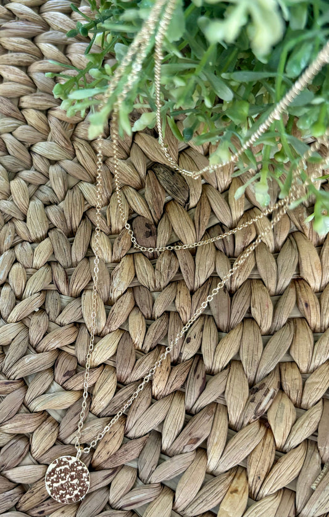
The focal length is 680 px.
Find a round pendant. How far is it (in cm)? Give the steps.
Location: (67, 480)
Opposite edges: (65, 456), (69, 503)
Apparent span = sqrt((69 - 65)^2 + (503 - 456)^2) = 47 px
True span: about 1.5 cm
Distance = focal length * true span / apparent span = 680 * 1.5 / 47 = 21.7 cm
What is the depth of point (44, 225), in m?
0.248
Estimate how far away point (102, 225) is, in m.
0.247
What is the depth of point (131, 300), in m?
0.236
